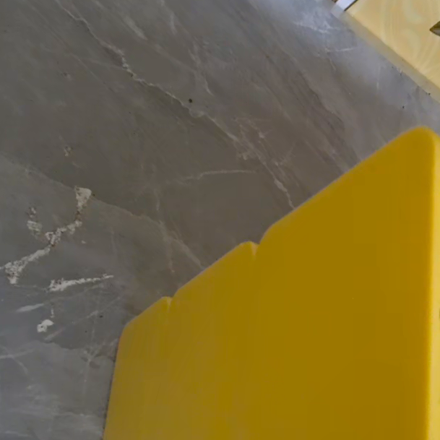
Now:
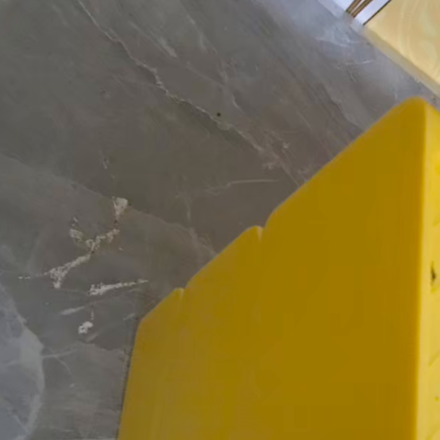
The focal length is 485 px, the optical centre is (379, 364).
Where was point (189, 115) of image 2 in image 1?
[158, 101]
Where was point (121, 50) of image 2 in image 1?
[84, 30]
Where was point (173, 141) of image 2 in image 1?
[140, 129]
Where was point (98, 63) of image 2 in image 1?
[59, 43]
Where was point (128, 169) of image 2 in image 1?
[91, 157]
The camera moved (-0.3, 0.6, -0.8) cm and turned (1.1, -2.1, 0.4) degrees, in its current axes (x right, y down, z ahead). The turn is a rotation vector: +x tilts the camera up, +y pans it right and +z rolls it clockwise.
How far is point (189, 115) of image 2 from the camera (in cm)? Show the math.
In image 1: (158, 101)
Lens distortion: small, but non-square pixels can throw off triangulation
Estimated depth ≈ 30.1 cm
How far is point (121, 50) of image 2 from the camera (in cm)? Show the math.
In image 1: (84, 30)
Lens distortion: small, but non-square pixels can throw off triangulation
Estimated depth ≈ 28.0 cm
